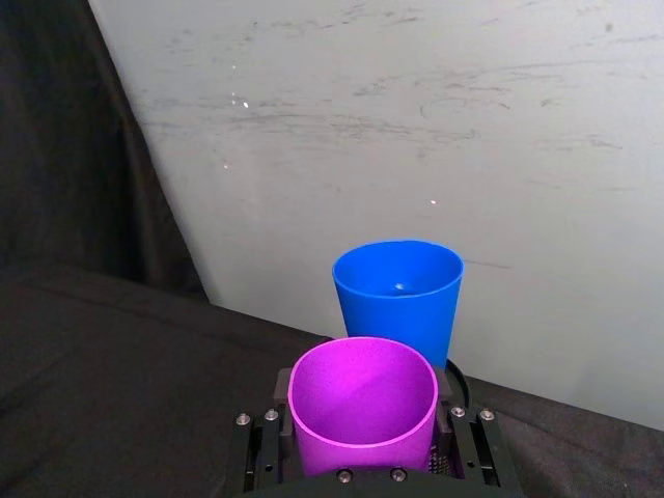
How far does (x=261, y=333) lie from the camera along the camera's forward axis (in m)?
0.448

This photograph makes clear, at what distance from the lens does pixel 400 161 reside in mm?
585

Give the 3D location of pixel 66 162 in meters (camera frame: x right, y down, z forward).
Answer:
(-0.463, -0.153, 0.708)

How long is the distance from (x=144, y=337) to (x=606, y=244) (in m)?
0.562

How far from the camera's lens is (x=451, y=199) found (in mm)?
573

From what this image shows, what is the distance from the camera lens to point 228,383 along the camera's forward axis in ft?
1.277

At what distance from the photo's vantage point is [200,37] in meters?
0.662

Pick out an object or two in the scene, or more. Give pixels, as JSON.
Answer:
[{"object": "purple tapered plastic tumbler", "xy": [360, 406]}]

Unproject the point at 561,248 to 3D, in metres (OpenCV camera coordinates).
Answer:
(0.299, -0.001, 0.527)

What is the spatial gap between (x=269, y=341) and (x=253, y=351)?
19mm

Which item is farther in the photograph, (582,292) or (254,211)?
(254,211)

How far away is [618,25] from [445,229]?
302 mm

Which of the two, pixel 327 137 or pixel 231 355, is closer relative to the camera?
pixel 231 355

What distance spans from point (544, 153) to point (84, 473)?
0.561 meters

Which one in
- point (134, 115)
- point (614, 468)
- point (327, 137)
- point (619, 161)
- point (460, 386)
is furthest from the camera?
point (134, 115)

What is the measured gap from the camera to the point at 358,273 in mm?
223

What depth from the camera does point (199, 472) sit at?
31.1 centimetres

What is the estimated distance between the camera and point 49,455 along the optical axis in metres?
0.340
